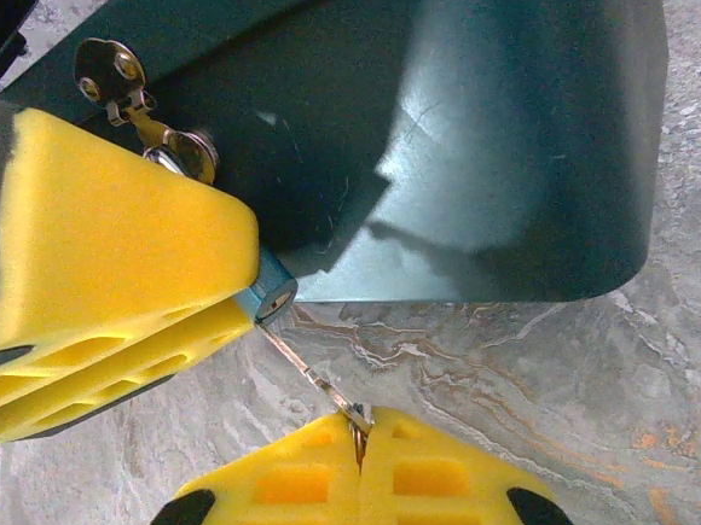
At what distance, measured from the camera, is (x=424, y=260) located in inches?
3.46

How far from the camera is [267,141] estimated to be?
3.56 inches

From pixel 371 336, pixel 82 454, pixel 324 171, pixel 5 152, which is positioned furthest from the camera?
pixel 82 454

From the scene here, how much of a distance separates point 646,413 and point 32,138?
0.453ft

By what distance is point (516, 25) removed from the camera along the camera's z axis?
0.196ft

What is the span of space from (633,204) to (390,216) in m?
0.039

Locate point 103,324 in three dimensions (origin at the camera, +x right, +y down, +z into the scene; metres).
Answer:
(-0.034, 0.008, 0.065)

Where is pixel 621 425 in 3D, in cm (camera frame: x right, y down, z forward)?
(6.8, 4.1, 11.8)

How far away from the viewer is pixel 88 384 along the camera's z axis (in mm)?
91

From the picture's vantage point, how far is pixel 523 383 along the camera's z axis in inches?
5.36

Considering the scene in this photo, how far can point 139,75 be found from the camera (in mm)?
93

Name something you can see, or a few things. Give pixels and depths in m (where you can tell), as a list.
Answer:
- padlock (277,299): 0.088 m
- key (287,351)
- Starry Night box (486,128): 0.069 m

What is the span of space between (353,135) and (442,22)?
23 mm

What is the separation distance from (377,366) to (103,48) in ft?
0.411

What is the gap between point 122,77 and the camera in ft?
0.310

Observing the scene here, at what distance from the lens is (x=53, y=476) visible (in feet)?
0.894

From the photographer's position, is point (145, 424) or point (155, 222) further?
point (145, 424)

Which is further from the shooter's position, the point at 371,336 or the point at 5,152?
the point at 371,336
